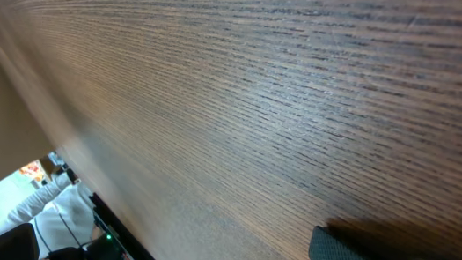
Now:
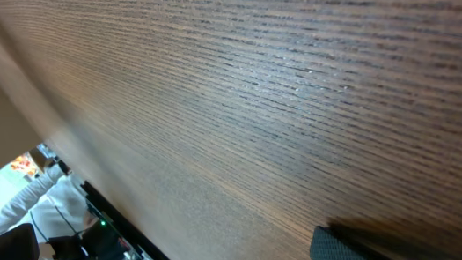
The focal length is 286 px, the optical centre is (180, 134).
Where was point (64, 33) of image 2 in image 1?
[96, 59]
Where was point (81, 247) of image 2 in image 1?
[84, 258]
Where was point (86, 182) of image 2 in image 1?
[95, 194]
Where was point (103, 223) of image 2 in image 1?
[109, 237]
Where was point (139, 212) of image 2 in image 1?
[146, 230]
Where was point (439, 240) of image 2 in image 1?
on the gripper
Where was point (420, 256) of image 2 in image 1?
on the gripper
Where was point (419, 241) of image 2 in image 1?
on the gripper
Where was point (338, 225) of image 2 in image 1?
on the gripper
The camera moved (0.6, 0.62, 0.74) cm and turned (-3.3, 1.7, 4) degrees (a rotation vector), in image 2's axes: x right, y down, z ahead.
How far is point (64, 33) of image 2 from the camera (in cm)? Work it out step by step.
Match in image 1: (96, 59)
Lens distortion: small
Without the rotation = (96, 59) rotated by (3.3, -1.7, -4) degrees = (79, 47)
Parallax in x = 79 - 64 = 15 px
Pixels from centre = 79 - 180 = -101 px
Depth = (focal length * move right - pixels from centre * move ahead) / parallax = (286 * 0.6 - (-101) * 0.74) / 15 = (171.6 - (-74.74)) / 15 = 246.34 / 15 = 16.4 cm
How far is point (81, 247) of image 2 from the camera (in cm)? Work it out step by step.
Match in image 1: (84, 258)
Lens distortion: small
Without the rotation = (84, 258) rotated by (3.3, -1.7, -4) degrees = (85, 247)
Parallax in x = 85 - 81 = 4 px, too small to triangulate
Depth by eye ~ 57.7 cm
